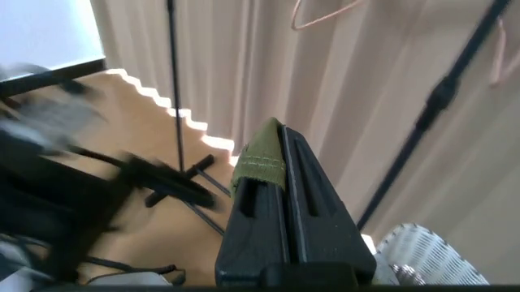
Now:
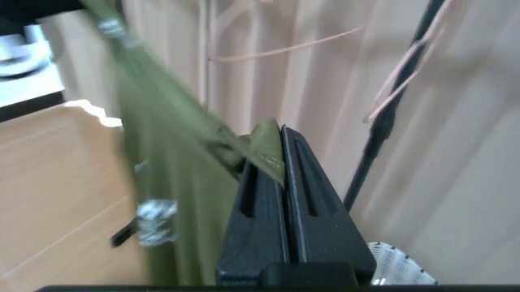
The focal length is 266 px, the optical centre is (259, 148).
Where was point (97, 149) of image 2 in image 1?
[135, 115]
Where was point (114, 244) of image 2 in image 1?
[148, 205]
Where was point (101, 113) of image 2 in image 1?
[136, 82]
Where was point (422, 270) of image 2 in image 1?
[461, 257]
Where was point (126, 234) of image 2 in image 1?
[158, 197]
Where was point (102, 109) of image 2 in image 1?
[138, 80]
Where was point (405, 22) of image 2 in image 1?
out of view
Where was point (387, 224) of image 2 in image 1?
[423, 211]
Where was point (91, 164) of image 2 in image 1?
[128, 129]
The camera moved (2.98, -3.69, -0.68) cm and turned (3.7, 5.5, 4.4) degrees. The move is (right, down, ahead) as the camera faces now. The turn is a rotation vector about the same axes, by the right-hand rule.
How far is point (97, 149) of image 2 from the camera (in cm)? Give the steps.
Match in image 1: (135, 115)
Lens distortion: small
Corrected for the turn = (135, 115) rotated by (-3.7, -5.5, -4.4) degrees = (101, 142)
Disparity in y = 142 − 149 = -7 px, too small to triangulate
Estimated depth ≈ 144.3 cm
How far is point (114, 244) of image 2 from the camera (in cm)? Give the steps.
Match in image 1: (148, 205)
Lens distortion: small
Corrected for the turn = (148, 205) rotated by (-3.7, -5.5, -4.4) degrees = (120, 236)
Disparity in y = 236 − 244 = -8 px, too small to triangulate
Estimated depth ≈ 104.2 cm
